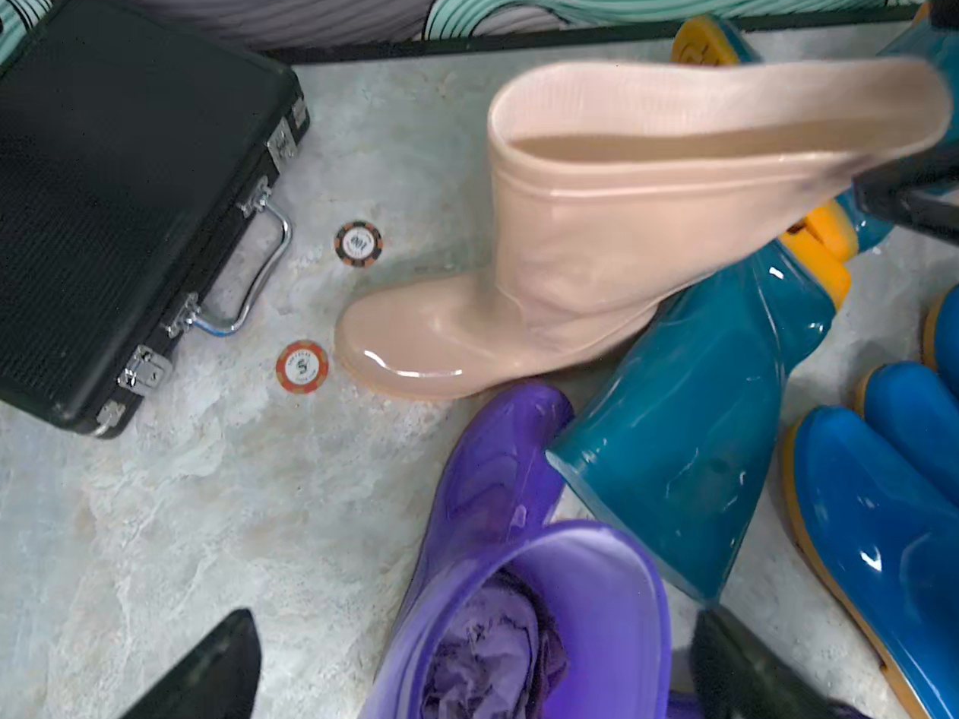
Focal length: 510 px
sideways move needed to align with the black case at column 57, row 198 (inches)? 11.9 in to the left
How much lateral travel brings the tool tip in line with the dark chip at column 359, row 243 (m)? 0.102 m to the left
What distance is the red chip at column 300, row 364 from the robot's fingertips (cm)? 34.4 cm
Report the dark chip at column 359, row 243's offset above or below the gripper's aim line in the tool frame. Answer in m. 0.048 m down
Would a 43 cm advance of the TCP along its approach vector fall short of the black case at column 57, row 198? no
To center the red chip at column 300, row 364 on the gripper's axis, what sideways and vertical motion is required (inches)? 5.5 in to the left, 4.6 in down
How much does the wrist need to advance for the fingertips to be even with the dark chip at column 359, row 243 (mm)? 365 mm
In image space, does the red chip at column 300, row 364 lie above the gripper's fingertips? yes
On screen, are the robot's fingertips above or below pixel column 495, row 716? above
